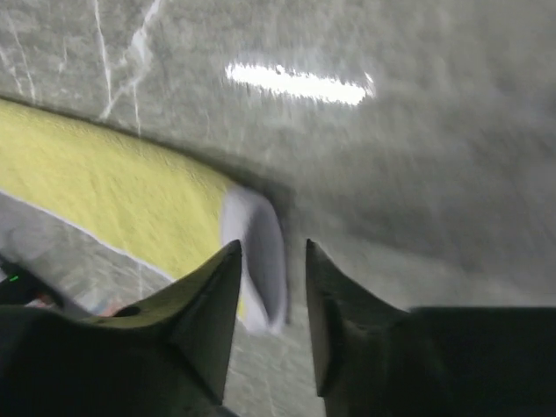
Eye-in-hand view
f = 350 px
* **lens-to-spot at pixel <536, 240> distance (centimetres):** 11.0
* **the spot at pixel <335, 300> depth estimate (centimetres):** 8.4
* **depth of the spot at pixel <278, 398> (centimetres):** 32.0
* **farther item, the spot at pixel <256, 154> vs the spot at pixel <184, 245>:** spot at pixel <184, 245>
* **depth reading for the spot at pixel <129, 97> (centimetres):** 18.2
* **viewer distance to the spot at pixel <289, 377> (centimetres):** 28.1
